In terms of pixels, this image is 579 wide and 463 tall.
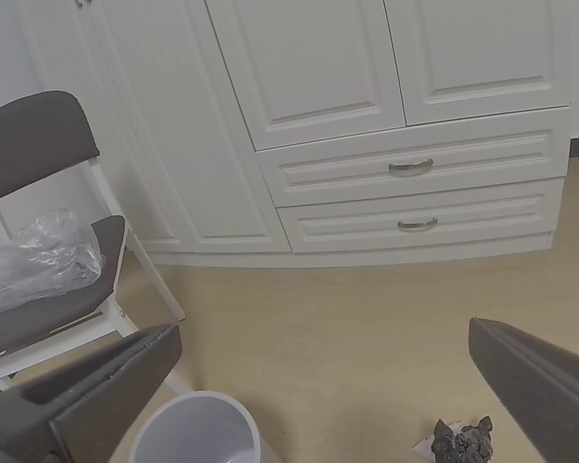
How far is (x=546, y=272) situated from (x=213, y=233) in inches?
40.94

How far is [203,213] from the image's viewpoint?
104.1 cm

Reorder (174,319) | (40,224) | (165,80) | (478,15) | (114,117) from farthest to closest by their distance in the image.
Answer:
(174,319) → (114,117) → (165,80) → (40,224) → (478,15)

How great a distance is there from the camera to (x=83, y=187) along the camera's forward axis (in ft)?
4.449

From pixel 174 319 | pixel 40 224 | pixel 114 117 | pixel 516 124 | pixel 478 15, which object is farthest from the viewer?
pixel 174 319

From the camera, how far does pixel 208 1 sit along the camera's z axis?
600 mm

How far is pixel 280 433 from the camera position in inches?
25.78

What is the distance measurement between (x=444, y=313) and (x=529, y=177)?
1.332 feet

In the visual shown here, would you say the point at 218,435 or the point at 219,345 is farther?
the point at 219,345

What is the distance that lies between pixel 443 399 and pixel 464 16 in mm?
794

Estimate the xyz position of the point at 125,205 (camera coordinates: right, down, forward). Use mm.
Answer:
(-640, -83, 1159)

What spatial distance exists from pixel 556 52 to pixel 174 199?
115.2 centimetres

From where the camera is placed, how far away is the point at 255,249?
42.25 inches

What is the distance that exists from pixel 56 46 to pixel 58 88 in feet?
0.502

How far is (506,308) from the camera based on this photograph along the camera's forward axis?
0.688 m

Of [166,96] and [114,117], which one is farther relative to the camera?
[114,117]

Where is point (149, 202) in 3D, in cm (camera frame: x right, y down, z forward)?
(-50.7, -9.3, 109.9)

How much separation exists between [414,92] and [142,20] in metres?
0.721

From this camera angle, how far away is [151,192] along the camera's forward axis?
3.474ft

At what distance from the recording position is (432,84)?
0.582m

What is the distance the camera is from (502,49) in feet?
1.591

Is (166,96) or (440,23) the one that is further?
(166,96)

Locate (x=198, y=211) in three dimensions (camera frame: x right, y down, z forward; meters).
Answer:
(-0.306, -0.061, 1.044)
